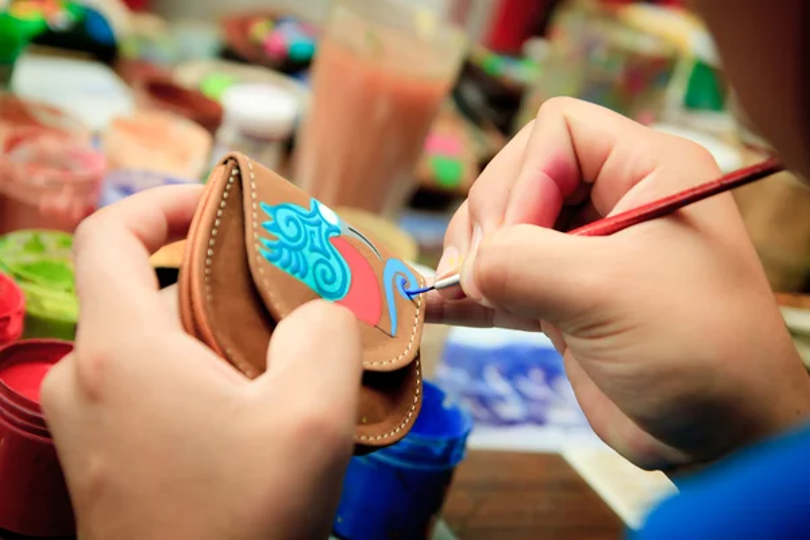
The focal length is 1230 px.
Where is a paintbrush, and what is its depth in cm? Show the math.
Position in the image: (652, 209)
Edge pixels: (409, 293), (779, 164)
Span in pixels = √((779 − 409)² + (293 − 164)²) = 392 px
Actual span ≈ 14.2 cm
Distance from the camera = focal length × actual span / span in pixels = 1230 × 14.2 / 392 = 44.6 cm
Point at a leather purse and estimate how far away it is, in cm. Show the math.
Position in the image: (290, 272)
Edge pixels: (201, 201), (420, 390)
Span in pixels = √((420 − 201)² + (390 − 201)²) = 289 px
Actual span ≈ 10.2 cm
Distance from the camera = focal length × actual span / span in pixels = 1230 × 10.2 / 289 = 43.4 cm
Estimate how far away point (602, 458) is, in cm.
65.4
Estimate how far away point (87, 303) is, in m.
0.397
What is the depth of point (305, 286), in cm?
43.5
